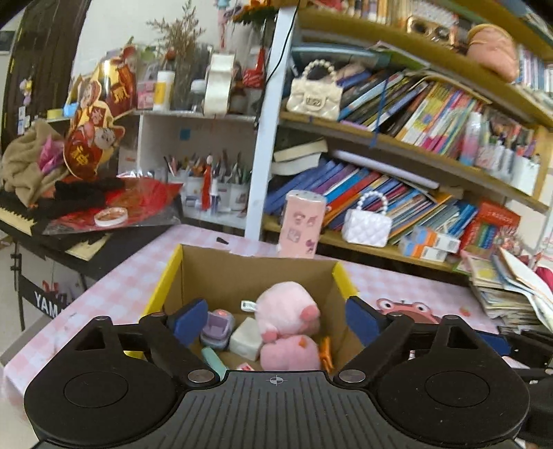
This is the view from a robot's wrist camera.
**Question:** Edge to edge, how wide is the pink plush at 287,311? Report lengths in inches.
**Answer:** It measures about 3.1 inches.

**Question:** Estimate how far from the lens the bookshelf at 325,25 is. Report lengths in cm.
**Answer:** Roughly 48.7 centimeters from the viewpoint.

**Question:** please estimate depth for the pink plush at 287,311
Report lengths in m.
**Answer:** Somewhere near 0.309 meters.

